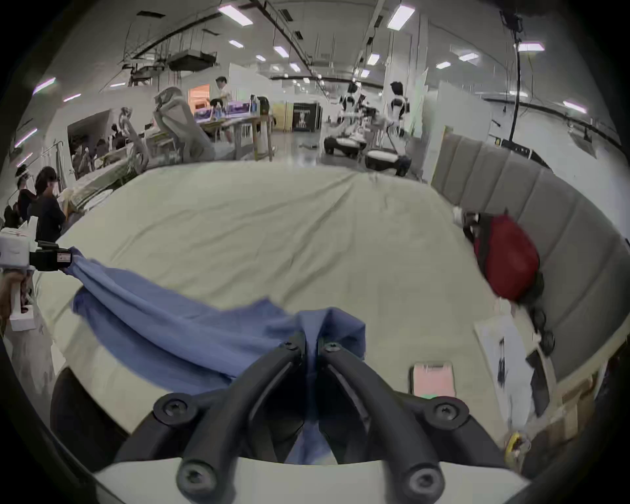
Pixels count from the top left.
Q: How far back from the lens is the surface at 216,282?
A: 12.0 in
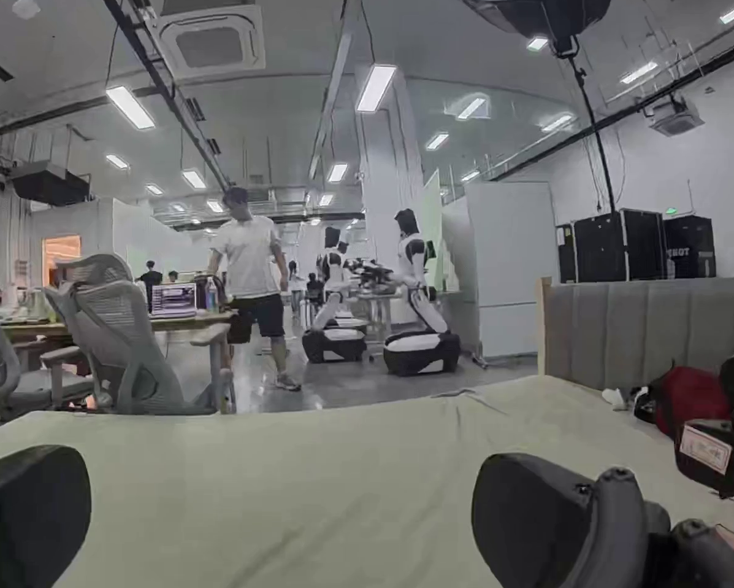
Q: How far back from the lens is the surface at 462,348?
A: 150.7 in
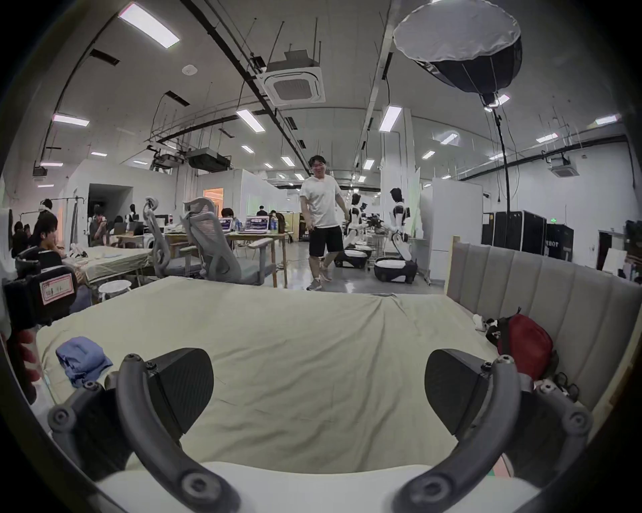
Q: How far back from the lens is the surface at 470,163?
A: 228.9 in
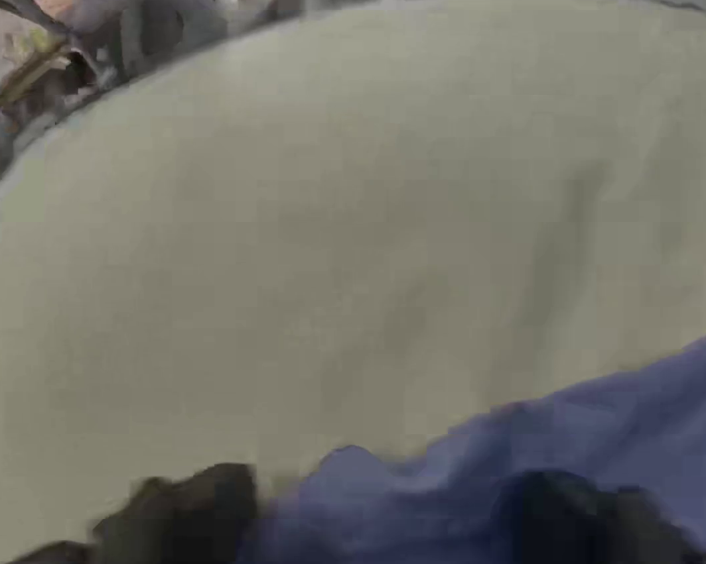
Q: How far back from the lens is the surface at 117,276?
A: 7.6 in
